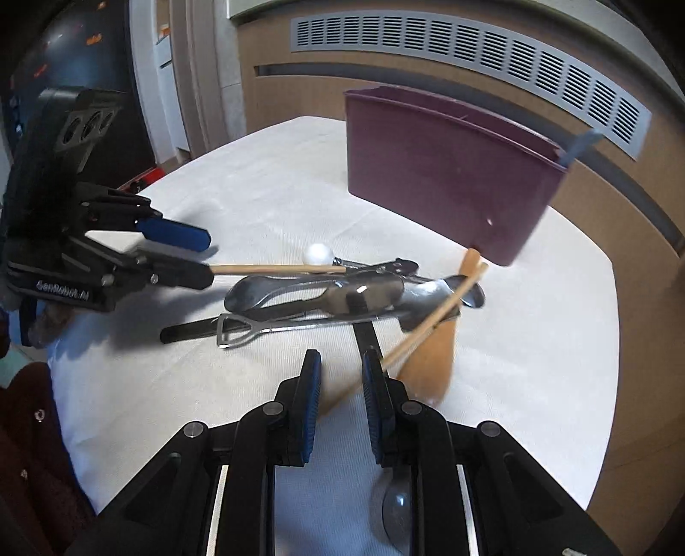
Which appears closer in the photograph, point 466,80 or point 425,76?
point 466,80

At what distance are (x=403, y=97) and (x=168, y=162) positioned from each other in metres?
1.944

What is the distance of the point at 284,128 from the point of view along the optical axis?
0.390 m

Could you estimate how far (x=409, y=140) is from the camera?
178mm

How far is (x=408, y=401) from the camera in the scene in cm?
8.2

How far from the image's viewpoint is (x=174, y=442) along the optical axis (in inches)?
2.26

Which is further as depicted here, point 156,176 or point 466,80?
point 156,176

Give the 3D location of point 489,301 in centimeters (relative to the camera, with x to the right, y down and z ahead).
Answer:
(11.4, 0.7, 17.9)

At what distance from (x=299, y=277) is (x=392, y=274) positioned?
0.210 feet

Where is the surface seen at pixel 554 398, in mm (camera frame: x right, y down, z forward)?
(149, 74, 128)

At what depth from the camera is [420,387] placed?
136 millimetres

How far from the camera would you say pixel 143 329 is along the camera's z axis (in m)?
0.158

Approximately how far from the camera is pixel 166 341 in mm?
153

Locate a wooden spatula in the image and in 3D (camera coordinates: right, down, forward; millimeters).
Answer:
(433, 359), at (54, 40, 145)

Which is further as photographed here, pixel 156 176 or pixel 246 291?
pixel 156 176

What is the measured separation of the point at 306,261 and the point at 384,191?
0.342ft

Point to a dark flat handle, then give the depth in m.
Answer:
(366,336), 0.162 m

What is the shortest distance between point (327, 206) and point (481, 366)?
19.0 centimetres

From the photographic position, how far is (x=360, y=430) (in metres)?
0.127
